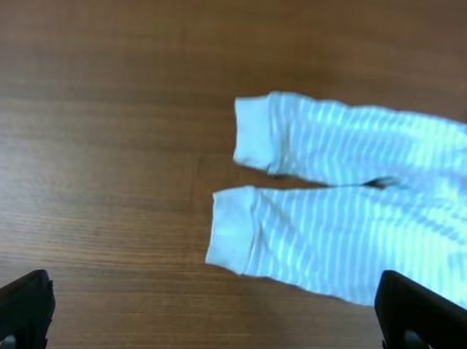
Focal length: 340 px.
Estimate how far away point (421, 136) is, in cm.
33.4
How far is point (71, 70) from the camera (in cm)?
29.6
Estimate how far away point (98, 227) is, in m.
0.27
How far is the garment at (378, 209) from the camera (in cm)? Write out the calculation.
Real size ≈ 19.0 cm
Edges: (364, 304), (393, 110)
Size in pixels = sqrt((393 - 364)^2 + (304 - 110)^2) = 196 px
Depth = focal length * real size / size in pixels = 340 * 19.0 / 196 = 33.0 cm
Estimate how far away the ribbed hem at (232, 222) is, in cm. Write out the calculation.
Real size ≈ 6.9 cm
Edges: (227, 268), (236, 188)
Size in pixels = sqrt((236 - 227)^2 + (268 - 188)^2) = 81 px
Depth = focal length * real size / size in pixels = 340 * 6.9 / 81 = 29.0 cm
